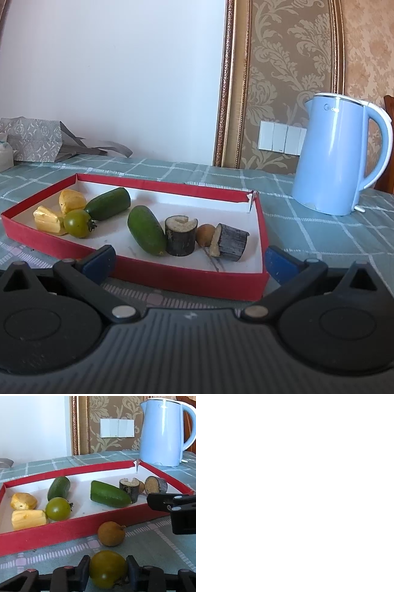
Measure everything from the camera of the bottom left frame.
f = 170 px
Q1. Now find how far the tablecloth at <188, 553> is from the green tomato at <107, 569>. A rough figure will do. Tell me briefly.
A1. Roughly 12 centimeters.

Q2. camera to the red tray at <38, 537> distance pls
A rough figure will do. Tell me briefly.
A2. About 18 centimeters.

Q3. Of the green tomato at <107, 569> and the blue kettle at <166, 432>, which lies nearer to the camera? Answer in a sentence.
A3. I'd say the green tomato.

Q4. width of the brown longan at <111, 533>? A rough figure will do. Answer in a sentence.
A4. I'd put it at 3 centimeters.

Q5. Measure the red tray at <38, 537> to the brown longan at <111, 533>, straight line. A rough figure will do. Tell me briefly.
A5. Straight line: 8 centimeters.

Q6. Need depth of the tablecloth at <188, 553> from the camera. A rough figure will do. Answer in a sentence.
A6. Its depth is about 19 centimeters.

